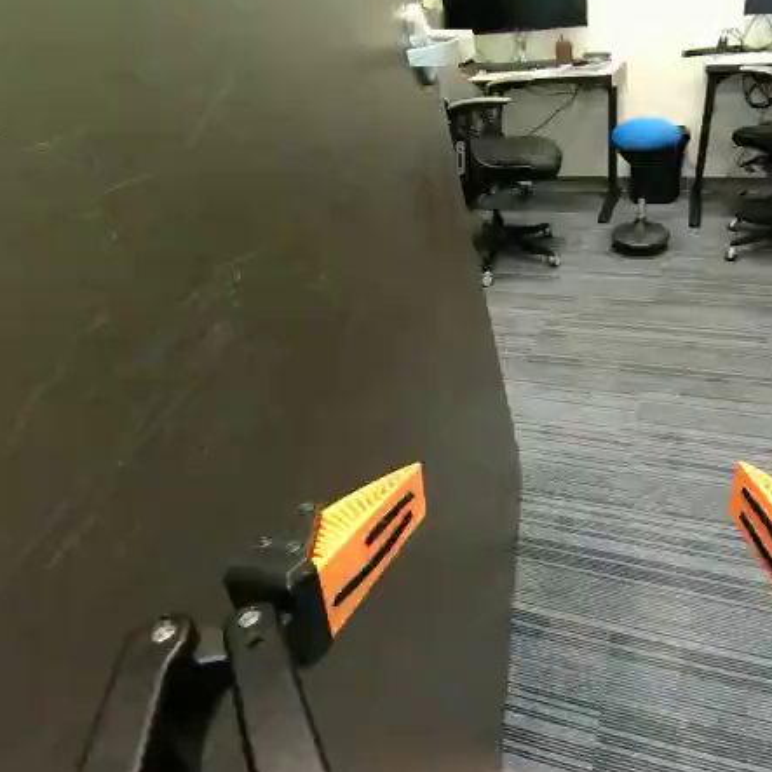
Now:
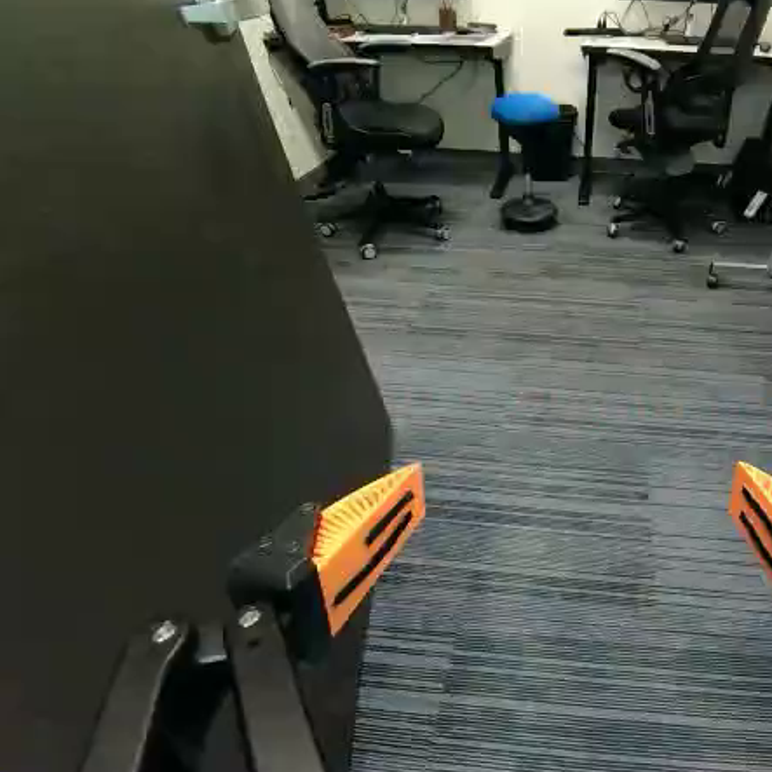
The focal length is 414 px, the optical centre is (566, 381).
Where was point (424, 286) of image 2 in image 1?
[540, 314]
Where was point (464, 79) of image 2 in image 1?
[578, 109]
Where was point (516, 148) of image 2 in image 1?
[625, 173]
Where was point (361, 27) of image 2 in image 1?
[482, 66]
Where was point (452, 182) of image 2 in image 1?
[557, 209]
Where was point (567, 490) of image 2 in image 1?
[710, 548]
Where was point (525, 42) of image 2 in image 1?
[639, 68]
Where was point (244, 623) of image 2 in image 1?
on the gripper
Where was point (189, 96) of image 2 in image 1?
[410, 145]
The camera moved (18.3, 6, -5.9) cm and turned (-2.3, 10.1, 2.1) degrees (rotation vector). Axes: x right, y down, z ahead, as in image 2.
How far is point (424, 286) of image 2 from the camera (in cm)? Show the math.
Same point in image 1: (540, 314)
Lens distortion: small
With the camera's turn undone = (540, 314) rotated by (2.3, -10.1, -2.1) degrees = (462, 297)
Disparity in x = 462 - 424 = 38 px
Pixels from centre = 462 - 566 = -104 px
Depth = (focal length * move right - pixels from centre * move ahead) / disparity = (414 * 18.3 - (-104) * (-5.9)) / 38 = (7576.2 - 613.6) / 38 = 6962.6 / 38 = 183.2 cm
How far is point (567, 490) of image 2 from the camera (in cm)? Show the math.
Same point in image 1: (710, 548)
Lens distortion: small
With the camera's turn undone = (710, 548) rotated by (2.3, -10.1, -2.1) degrees = (636, 518)
Disparity in x = 636 - 567 = 69 px
Pixels from centre = 636 - 566 = 70 px
Depth = (focal length * move right - pixels from centre * move ahead) / disparity = (414 * 18.3 - 70 * (-5.9)) / 69 = (7576.2 - (-413)) / 69 = 7989.2 / 69 = 115.8 cm
